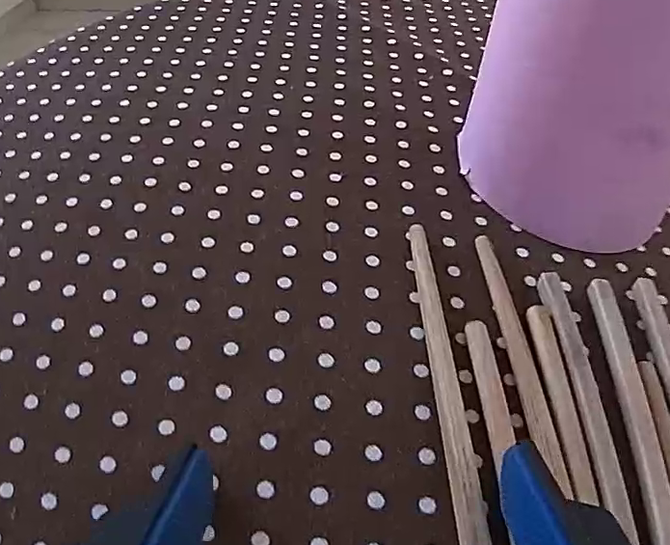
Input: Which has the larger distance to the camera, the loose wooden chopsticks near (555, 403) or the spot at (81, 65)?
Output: spot at (81, 65)
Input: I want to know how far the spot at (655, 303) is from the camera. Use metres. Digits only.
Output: 0.164
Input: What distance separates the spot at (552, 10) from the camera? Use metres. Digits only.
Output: 0.141
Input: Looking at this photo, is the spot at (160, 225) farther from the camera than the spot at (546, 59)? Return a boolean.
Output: True
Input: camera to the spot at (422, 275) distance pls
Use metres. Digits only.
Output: 0.166
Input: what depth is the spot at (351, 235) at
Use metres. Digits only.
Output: 0.179
